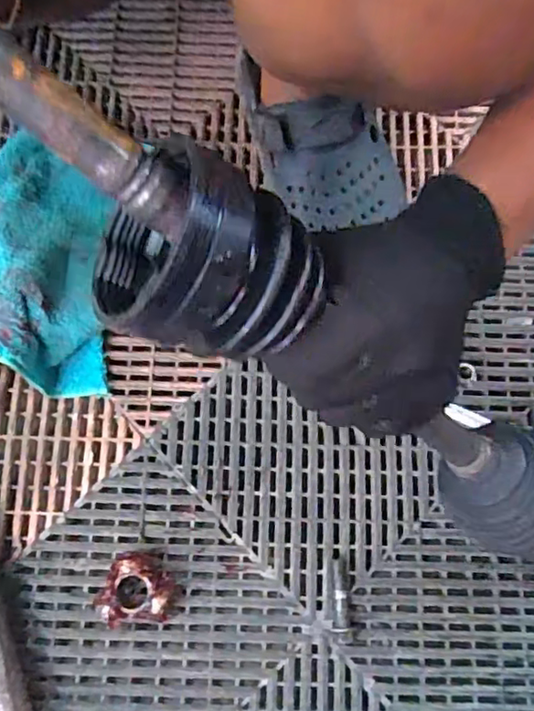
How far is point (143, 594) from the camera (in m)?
0.451
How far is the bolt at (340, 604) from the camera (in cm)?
47.6
